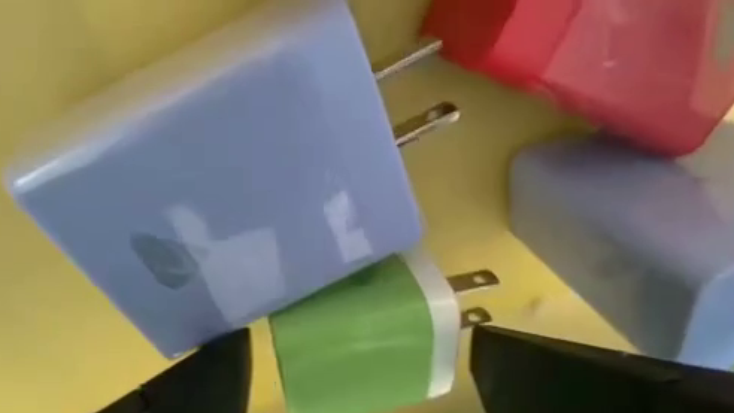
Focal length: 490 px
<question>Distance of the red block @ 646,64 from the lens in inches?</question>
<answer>3.2</answer>
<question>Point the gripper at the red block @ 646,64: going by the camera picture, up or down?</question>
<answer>up</answer>
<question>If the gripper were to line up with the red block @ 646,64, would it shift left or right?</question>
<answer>right</answer>
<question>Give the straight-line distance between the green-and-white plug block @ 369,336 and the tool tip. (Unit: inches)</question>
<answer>0.6</answer>
